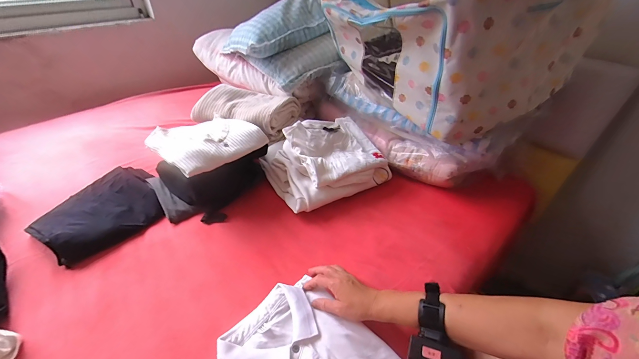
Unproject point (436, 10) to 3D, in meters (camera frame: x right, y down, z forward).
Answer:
(0.222, -0.322, 0.515)

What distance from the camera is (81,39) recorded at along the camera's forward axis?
1.072 meters

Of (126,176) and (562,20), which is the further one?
(126,176)

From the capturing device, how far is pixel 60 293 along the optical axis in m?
0.510

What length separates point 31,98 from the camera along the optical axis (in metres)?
1.052

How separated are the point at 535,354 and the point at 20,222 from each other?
1022 mm

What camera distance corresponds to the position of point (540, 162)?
0.849m

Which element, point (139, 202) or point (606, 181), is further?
point (606, 181)

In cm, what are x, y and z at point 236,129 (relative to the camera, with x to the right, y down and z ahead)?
(-21.0, -12.6, 68.6)

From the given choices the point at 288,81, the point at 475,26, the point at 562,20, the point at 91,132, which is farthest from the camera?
the point at 91,132

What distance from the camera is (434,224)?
69.6 cm

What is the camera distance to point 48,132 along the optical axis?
2.990ft

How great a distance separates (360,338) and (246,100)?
718 mm

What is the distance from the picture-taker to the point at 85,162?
814 mm

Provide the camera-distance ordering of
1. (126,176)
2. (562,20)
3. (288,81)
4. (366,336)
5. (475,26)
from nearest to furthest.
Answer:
1. (366,336)
2. (475,26)
3. (562,20)
4. (126,176)
5. (288,81)

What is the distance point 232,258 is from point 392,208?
0.415 metres

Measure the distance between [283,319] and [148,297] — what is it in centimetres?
26.8

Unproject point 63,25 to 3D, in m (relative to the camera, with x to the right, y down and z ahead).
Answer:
(-0.974, -0.586, 1.029)

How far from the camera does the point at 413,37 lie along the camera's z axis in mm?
599

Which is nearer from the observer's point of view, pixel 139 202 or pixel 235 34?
pixel 139 202

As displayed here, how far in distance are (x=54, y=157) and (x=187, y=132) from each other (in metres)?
0.498

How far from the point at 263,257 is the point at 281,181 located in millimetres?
218

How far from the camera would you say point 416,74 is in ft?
2.066
